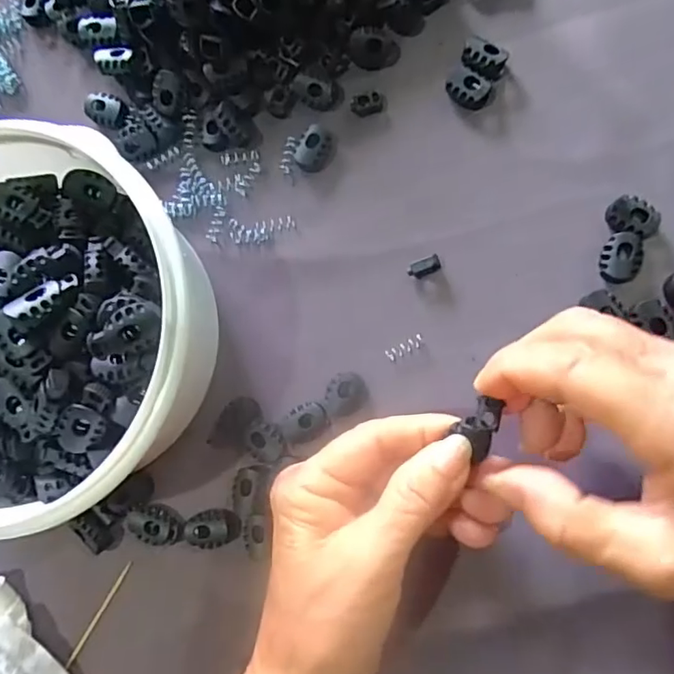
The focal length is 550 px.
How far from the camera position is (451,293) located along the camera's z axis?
265 millimetres

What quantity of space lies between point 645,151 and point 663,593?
0.194 metres

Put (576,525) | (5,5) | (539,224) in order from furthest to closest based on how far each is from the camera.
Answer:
1. (5,5)
2. (539,224)
3. (576,525)

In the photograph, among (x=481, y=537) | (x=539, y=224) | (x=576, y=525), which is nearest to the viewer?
(x=576, y=525)

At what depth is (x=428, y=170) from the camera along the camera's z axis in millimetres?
270

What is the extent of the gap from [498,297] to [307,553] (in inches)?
5.72

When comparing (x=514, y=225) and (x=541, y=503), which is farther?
(x=514, y=225)

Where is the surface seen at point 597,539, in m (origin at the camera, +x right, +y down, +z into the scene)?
(0.081, 0.063, 0.169)

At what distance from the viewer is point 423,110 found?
0.897 ft

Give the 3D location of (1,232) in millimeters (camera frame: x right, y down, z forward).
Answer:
(-151, -47, 246)

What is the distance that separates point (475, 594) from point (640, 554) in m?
0.104

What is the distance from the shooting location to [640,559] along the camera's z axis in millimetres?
164

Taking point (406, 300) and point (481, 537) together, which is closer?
point (481, 537)

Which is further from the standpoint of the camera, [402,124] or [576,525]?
[402,124]

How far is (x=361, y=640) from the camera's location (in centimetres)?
18.8

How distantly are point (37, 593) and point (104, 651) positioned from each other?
0.046 m

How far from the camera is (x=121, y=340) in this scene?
20.3 centimetres

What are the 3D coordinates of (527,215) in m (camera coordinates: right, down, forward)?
(0.091, -0.058, 0.261)

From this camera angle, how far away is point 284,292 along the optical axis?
0.904 ft

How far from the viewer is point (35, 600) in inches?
11.08

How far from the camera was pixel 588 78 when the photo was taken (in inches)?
10.39

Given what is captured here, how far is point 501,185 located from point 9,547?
31.2cm

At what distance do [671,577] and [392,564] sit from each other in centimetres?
8.4
